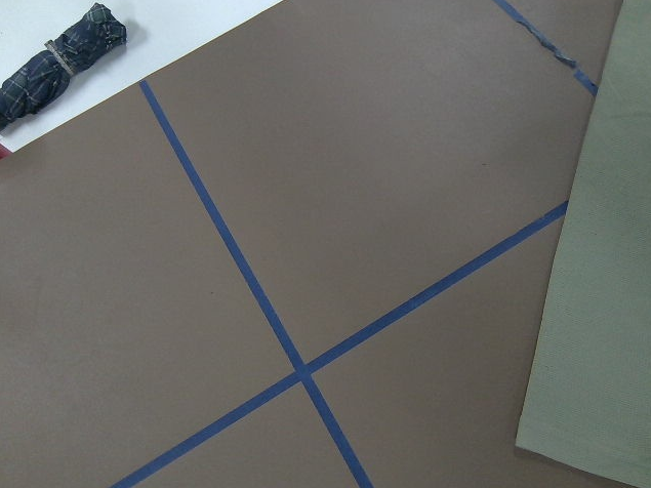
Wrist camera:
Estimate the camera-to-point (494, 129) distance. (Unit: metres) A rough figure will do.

0.49 m or so.

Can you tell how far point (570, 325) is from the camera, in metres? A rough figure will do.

Point (570, 325) sits about 0.41 m away.

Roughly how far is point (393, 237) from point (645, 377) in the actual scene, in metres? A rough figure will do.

They're about 0.24 m apart.

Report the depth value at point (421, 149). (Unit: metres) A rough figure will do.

About 0.49 m from the camera.

